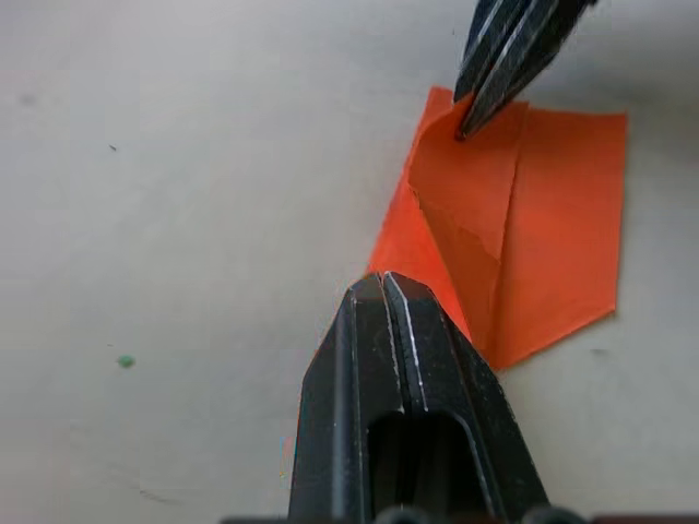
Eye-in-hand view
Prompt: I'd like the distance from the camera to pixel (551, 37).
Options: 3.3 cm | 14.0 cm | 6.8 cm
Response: 14.0 cm

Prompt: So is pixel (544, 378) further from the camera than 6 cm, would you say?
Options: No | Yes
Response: Yes

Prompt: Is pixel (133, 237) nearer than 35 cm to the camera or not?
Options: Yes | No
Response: Yes

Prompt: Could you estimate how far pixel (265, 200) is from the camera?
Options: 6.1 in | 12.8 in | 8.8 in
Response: 6.1 in

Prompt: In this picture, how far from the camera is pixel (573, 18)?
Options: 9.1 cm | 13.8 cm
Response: 13.8 cm

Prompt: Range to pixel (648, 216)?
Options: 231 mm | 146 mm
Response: 146 mm

